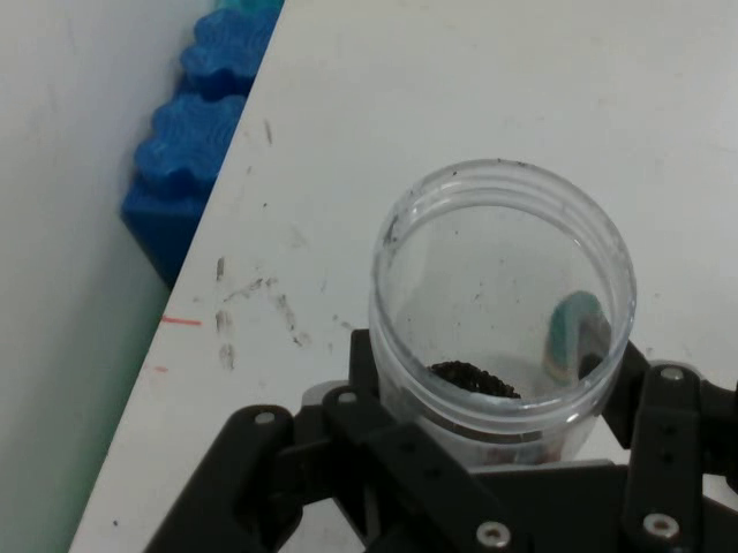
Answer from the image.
How far back is pixel column 627, row 199 relative to pixel column 683, row 471, as seen by the camera? No need to be exact. Say it as you would aloud.
Eighteen inches.
Work out how far pixel column 255, row 126 is from the camera's viewpoint. No need to be exact. Say it as you would aloud.
Twenty-five inches.
how far away is pixel column 201, row 311 from the camera in this shot
No need to be exact. Say it as you would aloud.
Twenty-one inches.
How far back from the lens is pixel column 238, row 237? No need to be exact. Say it as you would aloud.
Twenty-three inches.
Range to pixel column 111, row 73? No need to be exact. Say it as you would aloud.
Twenty-seven inches.
